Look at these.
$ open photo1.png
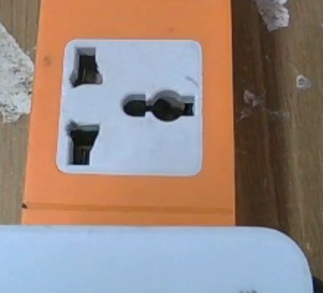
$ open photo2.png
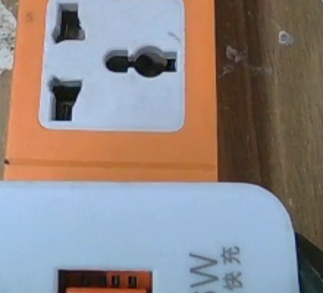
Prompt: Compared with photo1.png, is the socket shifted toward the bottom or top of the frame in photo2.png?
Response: top

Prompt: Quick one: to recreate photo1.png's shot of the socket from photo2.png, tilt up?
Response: yes

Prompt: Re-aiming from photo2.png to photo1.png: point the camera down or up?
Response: up

